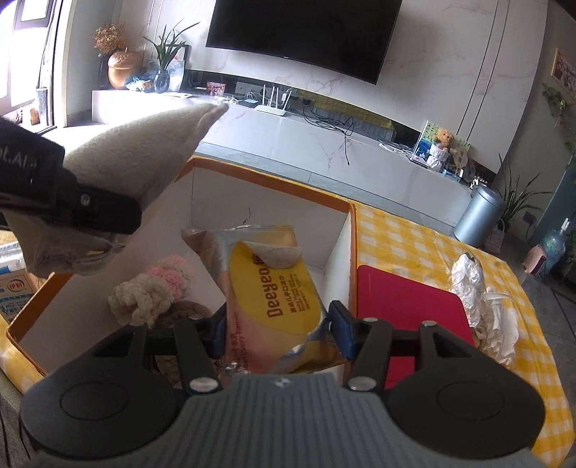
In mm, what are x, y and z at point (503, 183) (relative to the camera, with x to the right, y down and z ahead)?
(1730, -466, 1574)

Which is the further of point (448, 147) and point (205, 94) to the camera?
point (205, 94)

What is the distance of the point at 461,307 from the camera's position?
8.02 inches

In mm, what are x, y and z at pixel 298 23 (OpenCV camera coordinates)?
(86, -1354, 1266)

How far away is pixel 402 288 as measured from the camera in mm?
208

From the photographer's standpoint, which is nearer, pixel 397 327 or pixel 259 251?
pixel 259 251

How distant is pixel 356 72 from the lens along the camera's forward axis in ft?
4.544

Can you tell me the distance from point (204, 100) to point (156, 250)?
5.407ft

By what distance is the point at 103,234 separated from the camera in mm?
105

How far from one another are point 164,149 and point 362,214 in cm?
47.2

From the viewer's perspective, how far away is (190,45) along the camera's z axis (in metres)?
1.535

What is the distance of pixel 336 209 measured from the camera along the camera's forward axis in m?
0.314

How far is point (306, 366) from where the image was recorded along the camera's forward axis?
0.115 metres

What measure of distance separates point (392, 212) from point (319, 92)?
0.932m

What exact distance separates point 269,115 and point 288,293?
162.3cm

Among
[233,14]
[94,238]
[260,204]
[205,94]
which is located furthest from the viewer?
[205,94]

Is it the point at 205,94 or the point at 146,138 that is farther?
the point at 205,94

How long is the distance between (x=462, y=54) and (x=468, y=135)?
59.2 cm

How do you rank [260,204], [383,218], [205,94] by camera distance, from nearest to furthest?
[260,204] < [383,218] < [205,94]

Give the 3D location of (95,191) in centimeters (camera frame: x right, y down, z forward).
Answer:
(-7.9, -2.1, 9.1)

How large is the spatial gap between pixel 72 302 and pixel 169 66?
2.106m

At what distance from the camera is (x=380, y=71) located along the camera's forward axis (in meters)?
1.422

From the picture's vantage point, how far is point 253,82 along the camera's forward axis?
1653mm
